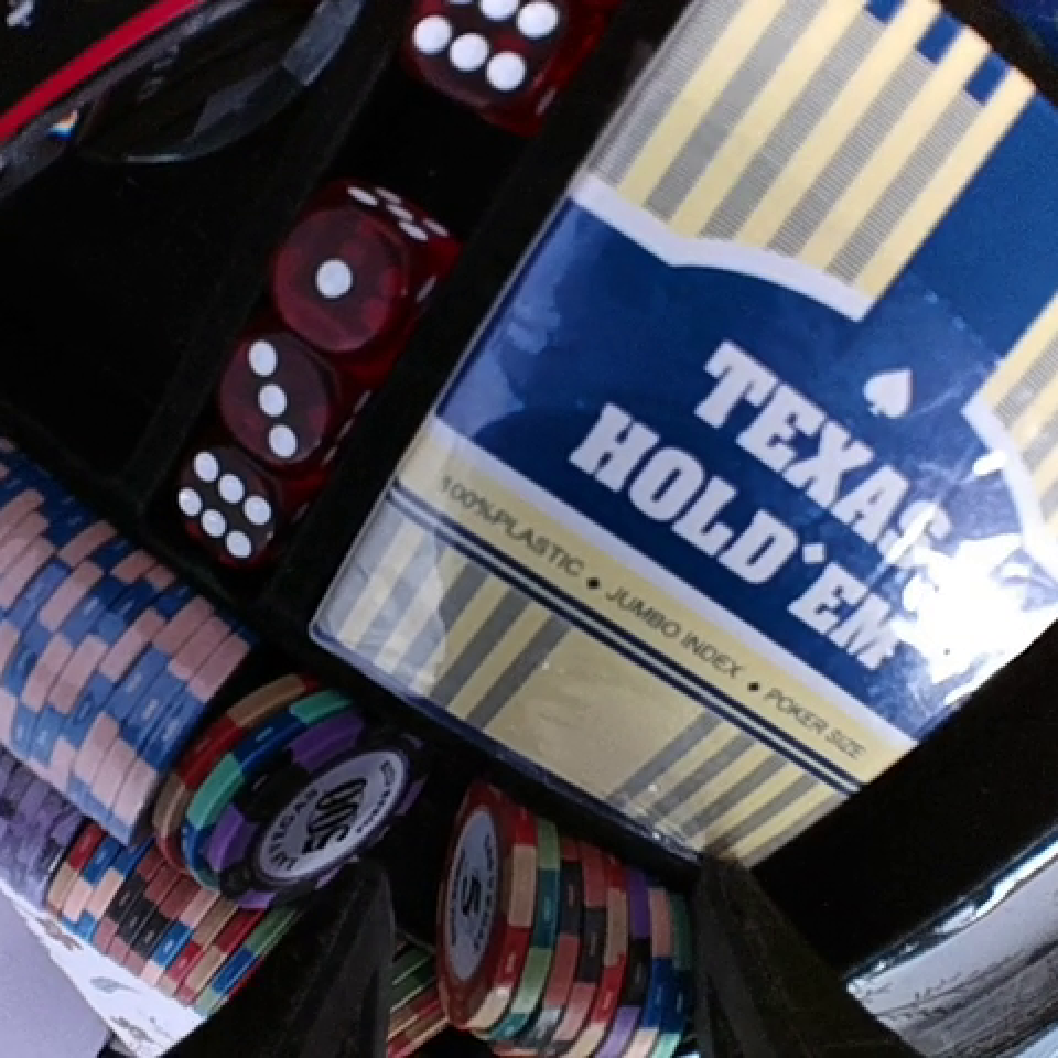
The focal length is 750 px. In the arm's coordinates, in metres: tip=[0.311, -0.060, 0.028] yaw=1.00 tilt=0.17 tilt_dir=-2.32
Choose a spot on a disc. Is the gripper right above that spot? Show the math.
Disc: at (490, 880)
Where the gripper would land: (542, 898)
Gap right in the image ≈ -0.007 m
Gap up in the image ≈ 0.005 m
Image right, in the arm's axes = (cos(yaw), sin(yaw)) = (cos(1.00), sin(1.00)) = (0.540, 0.841)
Image up, in the arm's axes = (-sin(yaw), cos(yaw)) = (-0.841, 0.540)
Move = gap right · image right + gap up · image up = -0.007 · (0.540, 0.841) + 0.005 · (-0.841, 0.540) = (-0.008, -0.003) m
Goal = tip + move = (0.311, -0.060) + (-0.008, -0.003) = (0.303, -0.063) m
Distance to move = √((-0.008)² + (-0.003)²) = 0.009 m
Lined up (within 0.02 m)? 0.009 < 0.02, so yes
